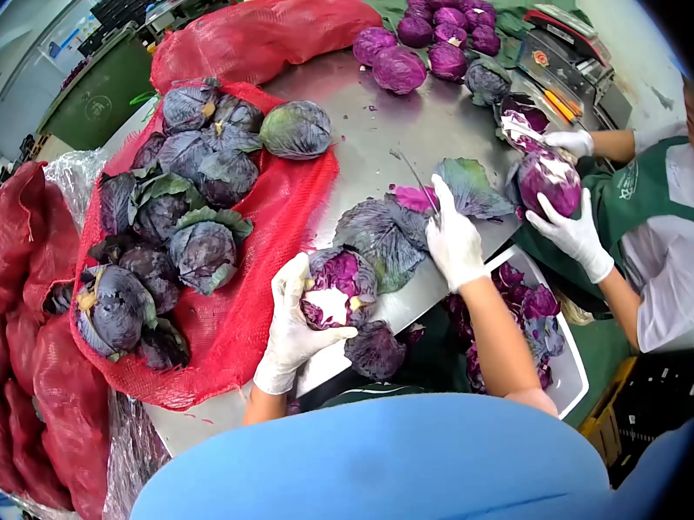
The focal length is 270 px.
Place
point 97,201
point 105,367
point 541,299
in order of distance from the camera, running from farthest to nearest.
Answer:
point 541,299, point 97,201, point 105,367

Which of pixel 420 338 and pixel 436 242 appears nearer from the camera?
pixel 436 242

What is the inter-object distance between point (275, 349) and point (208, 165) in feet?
1.213

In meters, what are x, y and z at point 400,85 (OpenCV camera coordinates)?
(0.135, -0.407, 0.518)

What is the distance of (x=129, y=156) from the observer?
462 millimetres

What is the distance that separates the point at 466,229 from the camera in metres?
0.348

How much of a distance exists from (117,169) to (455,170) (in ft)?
2.516

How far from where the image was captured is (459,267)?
33.7 centimetres

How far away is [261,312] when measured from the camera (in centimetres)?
40.8

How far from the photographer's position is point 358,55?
0.578 metres

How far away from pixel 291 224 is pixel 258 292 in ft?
0.447

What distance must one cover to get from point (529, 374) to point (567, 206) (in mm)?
296

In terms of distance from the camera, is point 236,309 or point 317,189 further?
point 317,189

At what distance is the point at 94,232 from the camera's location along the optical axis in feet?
1.065

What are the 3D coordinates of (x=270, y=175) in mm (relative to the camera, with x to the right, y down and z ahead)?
(-163, -185, 545)

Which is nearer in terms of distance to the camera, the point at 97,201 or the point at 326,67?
the point at 97,201

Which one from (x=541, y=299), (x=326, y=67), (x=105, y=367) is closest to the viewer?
(x=105, y=367)

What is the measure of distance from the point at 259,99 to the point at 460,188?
46.0 cm

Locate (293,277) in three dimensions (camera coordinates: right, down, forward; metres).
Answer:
(-0.068, 0.023, 0.336)

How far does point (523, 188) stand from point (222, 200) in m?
0.587

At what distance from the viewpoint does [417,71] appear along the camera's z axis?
49.3 centimetres

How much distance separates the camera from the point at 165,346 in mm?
414

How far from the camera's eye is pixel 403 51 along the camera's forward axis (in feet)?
1.551
